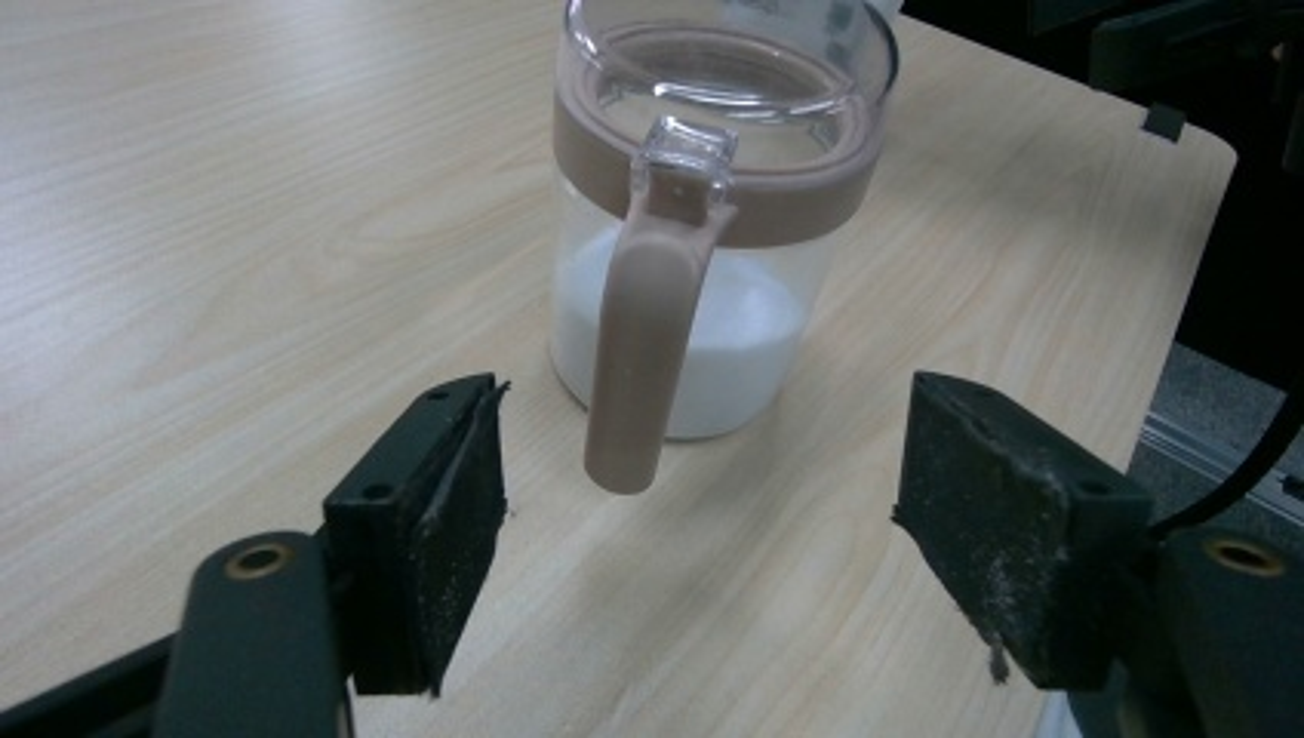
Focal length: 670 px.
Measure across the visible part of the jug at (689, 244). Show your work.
True size: about 6.9 cm
Opposite edges: (559, 243), (829, 247)
Size in the image = sqrt((829 - 559)^2 + (247 - 243)^2) = 270 px
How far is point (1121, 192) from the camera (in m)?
0.342
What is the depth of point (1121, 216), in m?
0.325
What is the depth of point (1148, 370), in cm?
25.3
